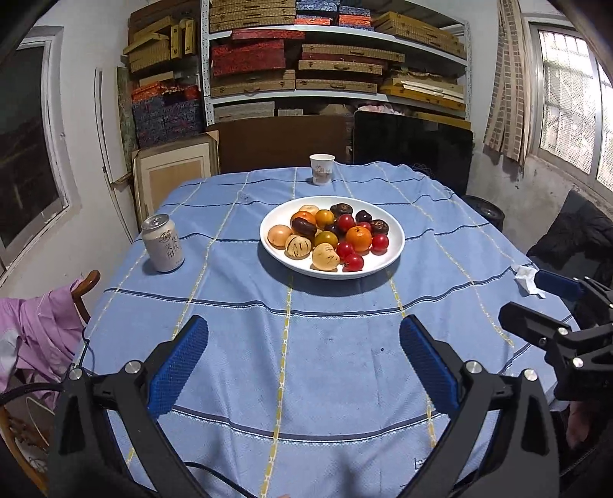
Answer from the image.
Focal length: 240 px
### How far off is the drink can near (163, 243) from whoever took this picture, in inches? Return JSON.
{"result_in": 13.3}

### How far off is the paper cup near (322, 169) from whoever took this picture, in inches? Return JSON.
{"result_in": 25.0}

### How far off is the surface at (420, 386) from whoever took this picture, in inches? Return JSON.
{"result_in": 8.1}

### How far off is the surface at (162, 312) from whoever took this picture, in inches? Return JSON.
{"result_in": 11.7}

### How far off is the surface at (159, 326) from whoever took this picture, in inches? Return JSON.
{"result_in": 10.8}

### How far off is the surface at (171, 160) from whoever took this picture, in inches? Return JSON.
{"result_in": 49.9}

